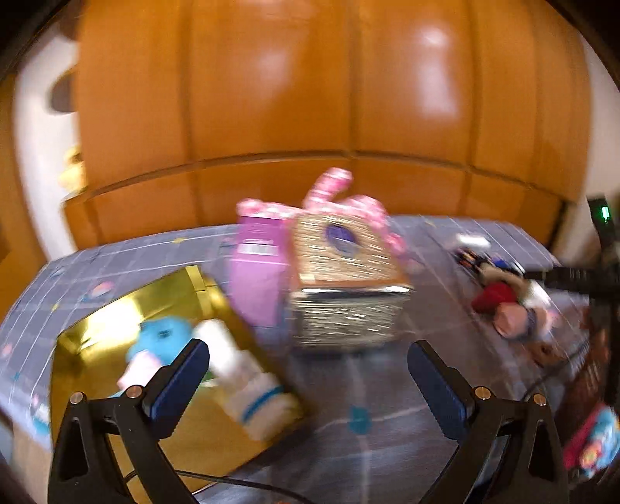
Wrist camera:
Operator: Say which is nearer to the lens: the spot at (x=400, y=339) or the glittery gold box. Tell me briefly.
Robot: Closer: the glittery gold box
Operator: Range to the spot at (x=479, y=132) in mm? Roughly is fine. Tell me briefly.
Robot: Close to 477 millimeters.
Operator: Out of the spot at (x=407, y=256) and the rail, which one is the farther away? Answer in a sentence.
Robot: I can't see the rail here.
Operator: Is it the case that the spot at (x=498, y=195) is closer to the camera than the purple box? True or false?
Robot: False.
